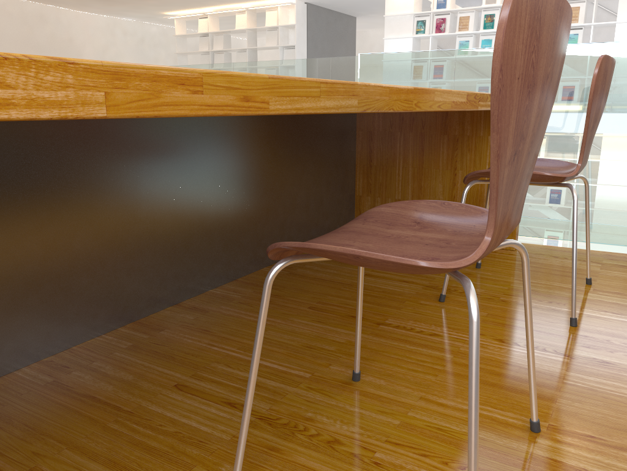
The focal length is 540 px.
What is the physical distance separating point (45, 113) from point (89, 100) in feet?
0.14

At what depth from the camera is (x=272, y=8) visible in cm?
953

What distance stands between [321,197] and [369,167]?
33 cm

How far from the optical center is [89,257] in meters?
1.33

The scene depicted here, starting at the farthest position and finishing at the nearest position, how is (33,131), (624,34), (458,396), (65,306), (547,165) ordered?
(624,34)
(547,165)
(65,306)
(33,131)
(458,396)

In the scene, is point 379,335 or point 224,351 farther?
point 379,335

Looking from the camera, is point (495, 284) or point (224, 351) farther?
point (495, 284)

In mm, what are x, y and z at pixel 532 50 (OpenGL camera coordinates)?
(230, 194, -571)

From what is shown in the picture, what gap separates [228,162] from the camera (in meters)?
1.73

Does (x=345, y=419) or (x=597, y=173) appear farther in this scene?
(x=597, y=173)

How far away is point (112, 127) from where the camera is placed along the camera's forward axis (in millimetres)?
1342

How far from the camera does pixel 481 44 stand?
25.5ft

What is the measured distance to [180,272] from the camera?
1.60 meters

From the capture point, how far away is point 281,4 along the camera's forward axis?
362 inches

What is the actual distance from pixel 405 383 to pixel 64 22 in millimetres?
11017

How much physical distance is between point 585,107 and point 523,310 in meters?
0.99

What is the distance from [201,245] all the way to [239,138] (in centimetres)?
37

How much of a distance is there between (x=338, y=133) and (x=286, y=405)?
1485 millimetres

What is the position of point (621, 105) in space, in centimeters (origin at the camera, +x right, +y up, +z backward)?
(116, 49, -204)

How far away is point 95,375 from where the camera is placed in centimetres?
118

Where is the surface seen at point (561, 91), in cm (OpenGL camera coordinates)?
(97, 56, -212)

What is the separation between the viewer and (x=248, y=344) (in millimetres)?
1332

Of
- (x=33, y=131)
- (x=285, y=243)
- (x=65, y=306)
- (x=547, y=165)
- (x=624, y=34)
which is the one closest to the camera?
(x=285, y=243)
